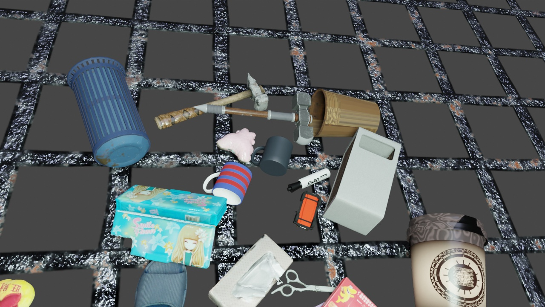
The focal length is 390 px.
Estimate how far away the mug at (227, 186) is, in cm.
94.4
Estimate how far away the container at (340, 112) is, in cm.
108.5
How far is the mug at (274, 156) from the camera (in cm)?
100.9
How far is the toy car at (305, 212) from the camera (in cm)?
94.6
